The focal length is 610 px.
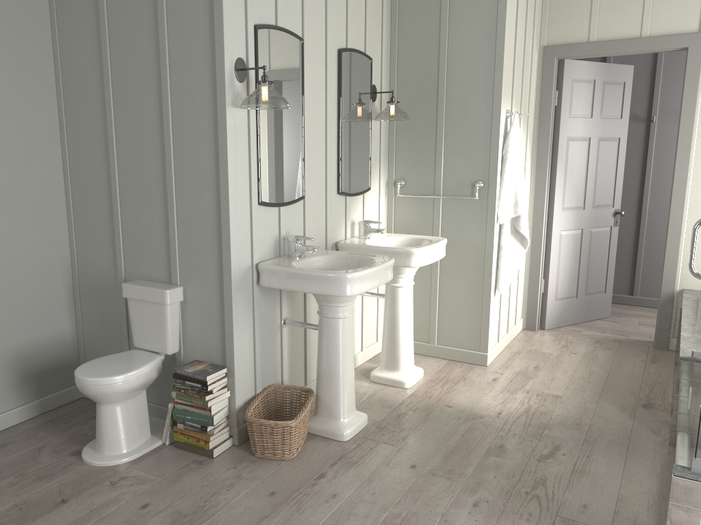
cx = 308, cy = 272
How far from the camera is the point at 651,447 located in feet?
9.77

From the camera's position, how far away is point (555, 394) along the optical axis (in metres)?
3.63

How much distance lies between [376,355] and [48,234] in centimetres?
231

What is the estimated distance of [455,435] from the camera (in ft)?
10.2

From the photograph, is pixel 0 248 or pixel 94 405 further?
pixel 94 405

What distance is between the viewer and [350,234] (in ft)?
12.6

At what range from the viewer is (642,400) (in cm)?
354

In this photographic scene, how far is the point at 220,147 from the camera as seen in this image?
2753 mm

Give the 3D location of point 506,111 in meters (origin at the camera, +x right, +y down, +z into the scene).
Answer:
(1.28, -1.04, 3.90)

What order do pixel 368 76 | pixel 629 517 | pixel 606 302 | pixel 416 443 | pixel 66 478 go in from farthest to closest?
pixel 606 302 > pixel 368 76 > pixel 416 443 > pixel 66 478 > pixel 629 517

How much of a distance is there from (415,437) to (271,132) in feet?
5.59

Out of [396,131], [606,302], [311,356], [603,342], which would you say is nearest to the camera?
[311,356]

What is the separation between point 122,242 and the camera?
10.6 ft

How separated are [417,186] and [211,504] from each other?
8.32ft

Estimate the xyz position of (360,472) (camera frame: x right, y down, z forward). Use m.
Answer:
(0.24, 0.92, 2.77)

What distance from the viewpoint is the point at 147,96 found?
9.68 feet

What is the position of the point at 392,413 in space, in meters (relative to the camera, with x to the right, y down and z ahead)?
(0.47, 0.79, 3.37)

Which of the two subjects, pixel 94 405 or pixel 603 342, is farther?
pixel 603 342

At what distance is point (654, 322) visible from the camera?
510cm

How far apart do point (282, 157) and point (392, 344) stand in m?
1.41

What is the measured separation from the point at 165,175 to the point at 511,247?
2357 millimetres

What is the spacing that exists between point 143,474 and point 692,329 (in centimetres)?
300

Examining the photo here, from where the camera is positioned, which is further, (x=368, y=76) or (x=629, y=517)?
(x=368, y=76)
